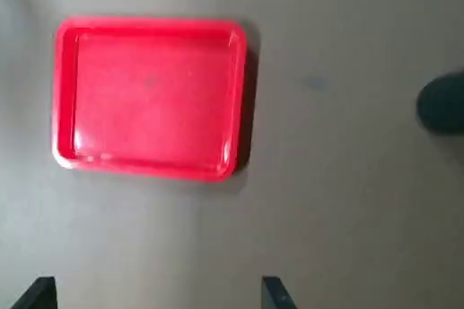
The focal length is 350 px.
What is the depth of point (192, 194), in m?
0.628
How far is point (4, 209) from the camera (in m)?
0.694
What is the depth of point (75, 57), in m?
0.636
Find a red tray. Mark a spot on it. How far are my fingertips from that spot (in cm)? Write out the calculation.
Where the fingertips would meet: pixel (161, 279), depth ≈ 15.6 cm
Red tray: pixel (148, 89), depth ≈ 62.2 cm
Ahead = object depth - fingertip depth = 62.2 - 15.6 = 46.6 cm
Right of the fingertips ≈ -4.9 cm
Down from the fingertips ≈ -17.7 cm
Total distance = √(ahead² + right² + down²) = √(46.6² + (-4.9)² + (-17.7)²) = 50.1 cm
